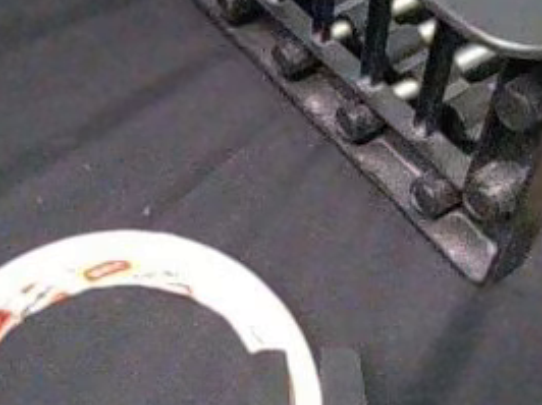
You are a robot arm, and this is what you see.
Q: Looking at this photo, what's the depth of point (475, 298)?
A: Its depth is about 20.7 cm.
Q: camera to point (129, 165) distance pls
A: It's roughly 23.3 cm from the lens.
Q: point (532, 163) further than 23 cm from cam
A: No
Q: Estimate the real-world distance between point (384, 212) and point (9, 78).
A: Around 12.7 cm.
